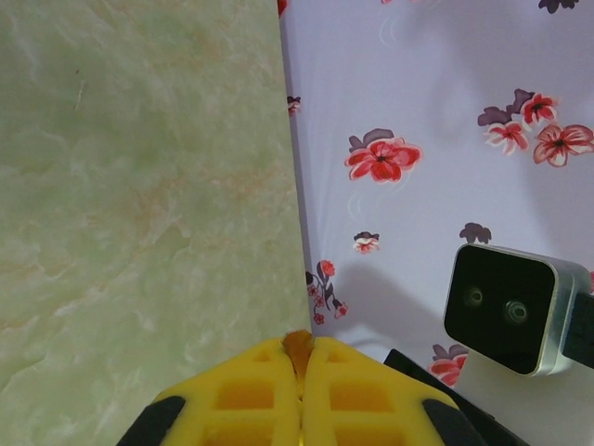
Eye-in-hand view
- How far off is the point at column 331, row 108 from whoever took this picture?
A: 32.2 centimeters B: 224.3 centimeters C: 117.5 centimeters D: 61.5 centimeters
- D
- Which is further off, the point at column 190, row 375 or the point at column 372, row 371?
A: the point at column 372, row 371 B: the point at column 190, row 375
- B
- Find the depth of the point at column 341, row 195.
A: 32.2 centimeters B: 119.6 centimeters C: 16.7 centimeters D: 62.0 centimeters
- D
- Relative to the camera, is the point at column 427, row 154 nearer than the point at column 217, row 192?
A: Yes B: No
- B
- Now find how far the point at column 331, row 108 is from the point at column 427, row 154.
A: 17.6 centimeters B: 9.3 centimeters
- A
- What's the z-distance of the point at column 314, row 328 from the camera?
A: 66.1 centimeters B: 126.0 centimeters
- A
